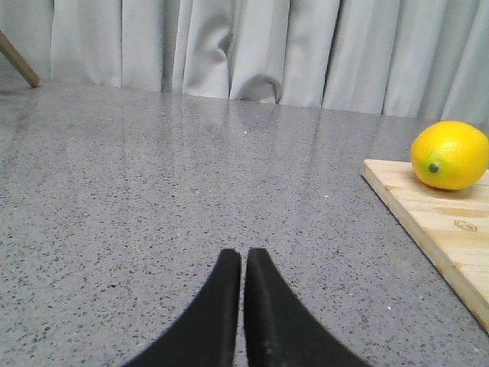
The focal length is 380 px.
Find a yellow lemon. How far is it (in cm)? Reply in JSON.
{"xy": [449, 154], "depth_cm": 32.9}
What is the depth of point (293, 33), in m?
0.690
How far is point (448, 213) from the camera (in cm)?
32.0
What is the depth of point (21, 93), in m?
0.593
